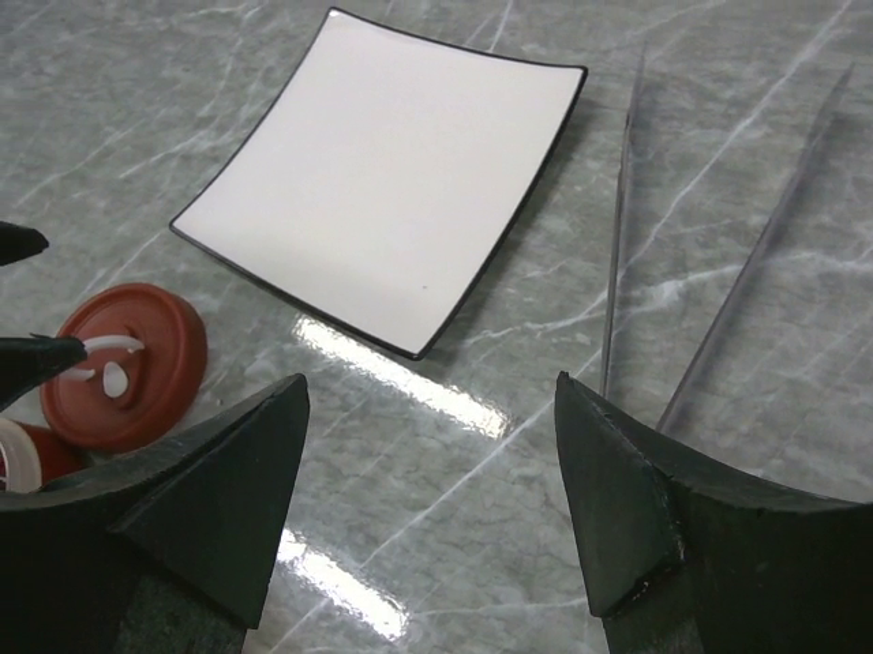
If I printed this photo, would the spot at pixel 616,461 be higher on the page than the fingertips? no
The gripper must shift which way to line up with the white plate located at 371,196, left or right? left
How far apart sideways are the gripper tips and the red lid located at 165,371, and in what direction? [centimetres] left 17.6cm
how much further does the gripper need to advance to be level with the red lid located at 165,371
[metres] 0.113m
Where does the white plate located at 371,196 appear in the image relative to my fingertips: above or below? above
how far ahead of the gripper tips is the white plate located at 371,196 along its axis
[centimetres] 20.9cm
